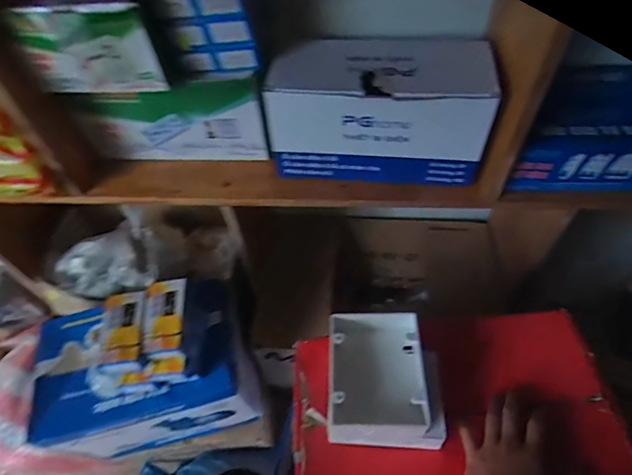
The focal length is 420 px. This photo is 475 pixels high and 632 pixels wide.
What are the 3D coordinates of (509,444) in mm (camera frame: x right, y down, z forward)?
(213, 227, 460)

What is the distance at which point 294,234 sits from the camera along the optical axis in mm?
820

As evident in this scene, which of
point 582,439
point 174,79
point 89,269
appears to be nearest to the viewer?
point 582,439

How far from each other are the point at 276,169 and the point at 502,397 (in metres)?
0.421

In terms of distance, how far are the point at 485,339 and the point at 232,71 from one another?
1.642ft

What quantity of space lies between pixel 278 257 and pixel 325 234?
0.110 metres

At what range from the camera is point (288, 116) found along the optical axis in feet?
1.780

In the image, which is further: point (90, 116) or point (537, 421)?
point (90, 116)

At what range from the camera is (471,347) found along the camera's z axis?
59.5cm

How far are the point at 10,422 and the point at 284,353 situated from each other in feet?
1.915

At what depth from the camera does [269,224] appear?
2.600 ft

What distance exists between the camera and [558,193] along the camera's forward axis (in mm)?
590

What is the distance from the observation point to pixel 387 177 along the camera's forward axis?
2.004ft

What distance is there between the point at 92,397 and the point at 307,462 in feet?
1.235

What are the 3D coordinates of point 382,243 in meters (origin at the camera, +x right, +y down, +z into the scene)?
(0.144, 0.012, 0.904)

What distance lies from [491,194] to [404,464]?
0.370 m

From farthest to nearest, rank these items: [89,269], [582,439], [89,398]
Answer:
[89,269]
[89,398]
[582,439]

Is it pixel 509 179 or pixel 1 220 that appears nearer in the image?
pixel 509 179

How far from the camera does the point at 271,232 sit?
79.7 centimetres

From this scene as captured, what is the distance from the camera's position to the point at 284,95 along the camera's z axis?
1.695 ft

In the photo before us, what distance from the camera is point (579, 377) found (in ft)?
1.825

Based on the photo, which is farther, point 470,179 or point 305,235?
point 305,235

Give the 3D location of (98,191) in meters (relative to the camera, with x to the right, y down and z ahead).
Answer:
(-0.324, -0.069, 0.625)
